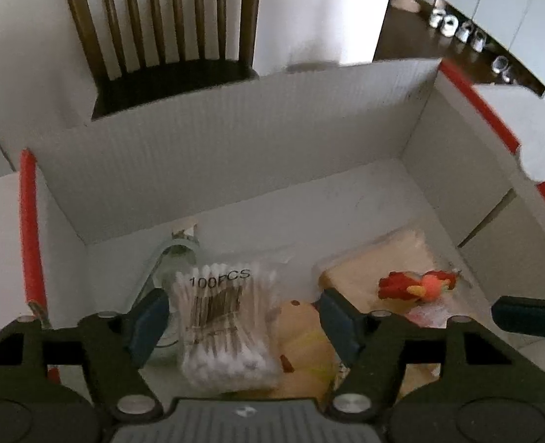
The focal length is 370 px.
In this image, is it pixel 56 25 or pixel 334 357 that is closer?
pixel 334 357

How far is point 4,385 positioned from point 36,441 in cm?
1.9

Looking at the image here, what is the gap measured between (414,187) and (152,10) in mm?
779

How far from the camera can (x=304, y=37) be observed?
1046mm

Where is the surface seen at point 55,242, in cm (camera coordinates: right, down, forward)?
(-11.1, 1.2, 16.6)

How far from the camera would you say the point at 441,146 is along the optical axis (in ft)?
0.86

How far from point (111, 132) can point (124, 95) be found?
74.7 cm

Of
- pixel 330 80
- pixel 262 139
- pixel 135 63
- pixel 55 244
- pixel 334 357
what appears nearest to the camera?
pixel 55 244

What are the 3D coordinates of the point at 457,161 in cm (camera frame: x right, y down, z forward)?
(14.0, -4.4, 25.0)

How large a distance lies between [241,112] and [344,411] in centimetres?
17.6

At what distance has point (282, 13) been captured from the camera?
0.94 meters

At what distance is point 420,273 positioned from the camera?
0.748 feet

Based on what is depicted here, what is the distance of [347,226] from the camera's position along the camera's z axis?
27.6 centimetres

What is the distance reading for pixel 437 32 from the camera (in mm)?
2037

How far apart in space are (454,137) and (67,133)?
0.25 meters

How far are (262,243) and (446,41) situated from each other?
7.798 ft

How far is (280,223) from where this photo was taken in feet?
0.89

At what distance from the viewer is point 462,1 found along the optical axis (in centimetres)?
182.7

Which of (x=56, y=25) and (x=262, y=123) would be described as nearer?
(x=262, y=123)

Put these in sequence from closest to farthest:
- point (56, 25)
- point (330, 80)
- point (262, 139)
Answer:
1. point (330, 80)
2. point (262, 139)
3. point (56, 25)

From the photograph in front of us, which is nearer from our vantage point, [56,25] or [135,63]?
[56,25]

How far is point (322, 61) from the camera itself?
3.813 feet

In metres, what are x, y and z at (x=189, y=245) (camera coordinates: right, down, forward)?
(-0.054, 0.016, 0.237)
